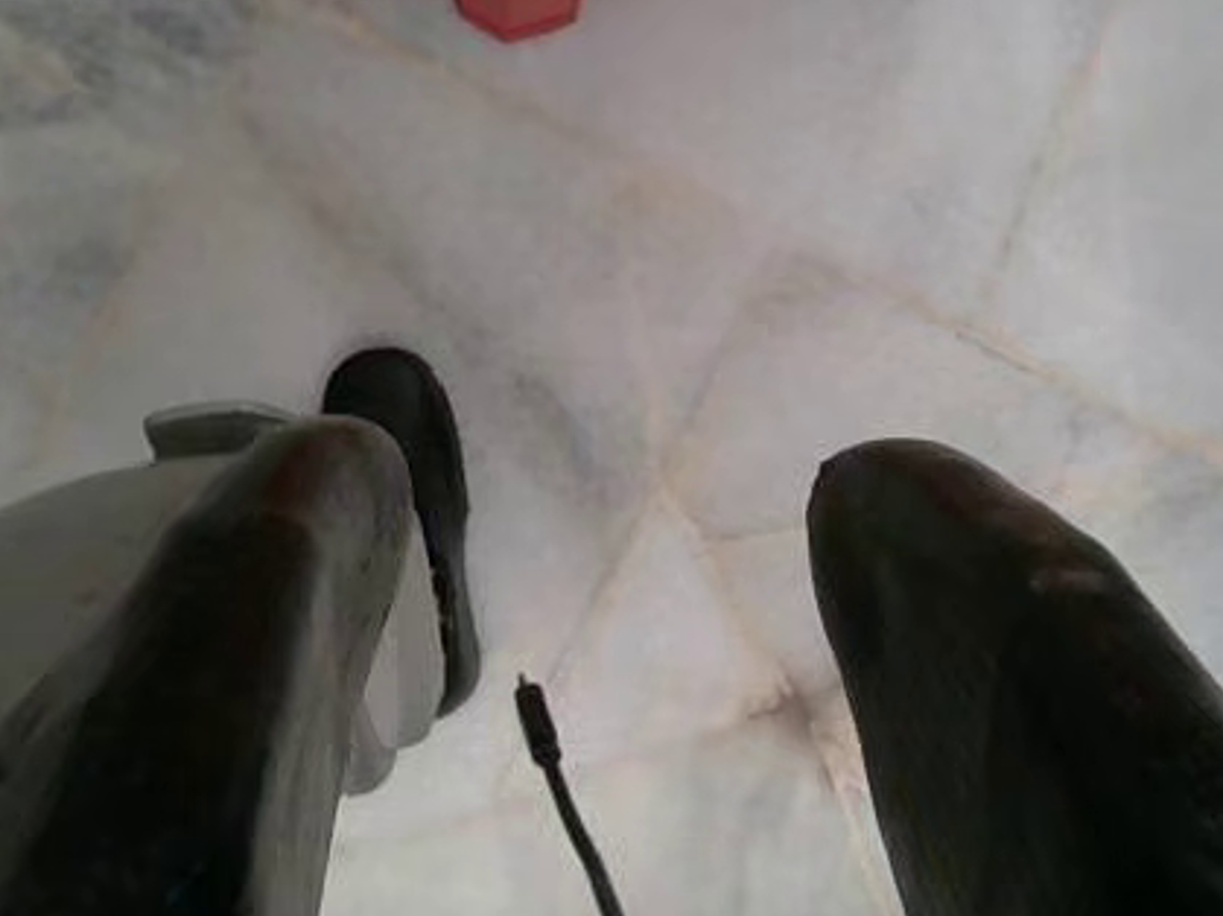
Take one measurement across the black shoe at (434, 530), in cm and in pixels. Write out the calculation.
True size ≈ 17.6 cm
Edge pixels: (367, 352), (481, 655)
Size in the image = √((481 − 367)² + (655 − 352)²) = 324 px
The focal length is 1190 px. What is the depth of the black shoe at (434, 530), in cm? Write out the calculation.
Distance = focal length × true size ÷ size in the image = 1190 × 17.6 ÷ 324 = 64.6 cm
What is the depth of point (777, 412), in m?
0.630
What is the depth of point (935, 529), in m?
0.081
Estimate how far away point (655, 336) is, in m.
0.628
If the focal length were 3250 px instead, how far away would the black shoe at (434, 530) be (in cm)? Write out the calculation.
Distance = focal length × true size ÷ size in the image = 3250 × 17.6 ÷ 324 = 176.5 cm
